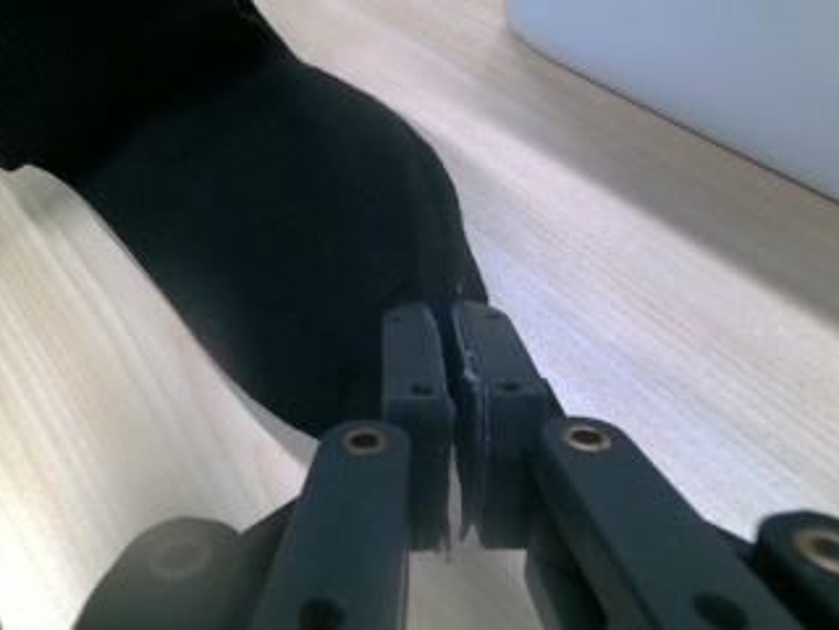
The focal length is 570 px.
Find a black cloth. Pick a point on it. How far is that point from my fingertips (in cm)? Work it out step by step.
Where the fingertips would meet: at (434, 358), depth ≈ 11.2 cm
Black cloth: at (268, 190), depth ≈ 15.5 cm
Forward = object depth − fingertip depth = 15.5 − 11.2 = 4.3 cm
Right of the fingertips ≈ -4.1 cm
Down from the fingertips ≈ -4.2 cm
Distance = √(forward² + right² + down²) = √(4.3² + (-4.1)² + (-4.2)²) = 7.3 cm
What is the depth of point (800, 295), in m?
0.130
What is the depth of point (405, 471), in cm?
6.2
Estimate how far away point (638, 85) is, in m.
0.154
